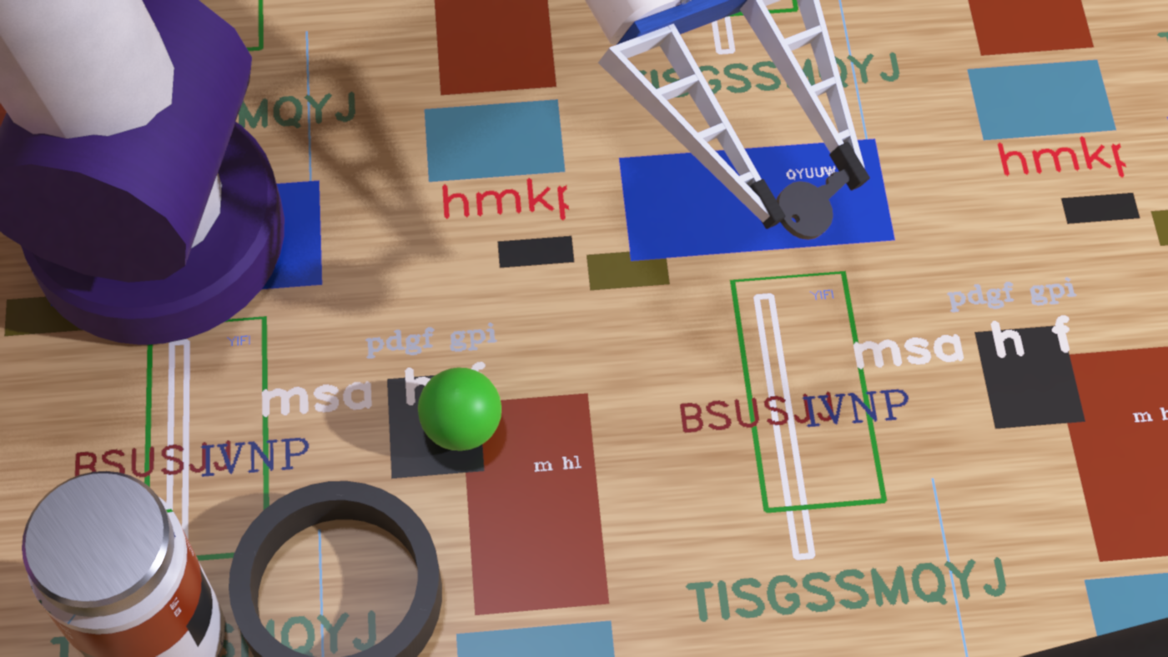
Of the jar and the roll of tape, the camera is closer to the jar.
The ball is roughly 3.9 cm across.
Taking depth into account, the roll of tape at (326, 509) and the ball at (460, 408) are 7.8 cm apart.
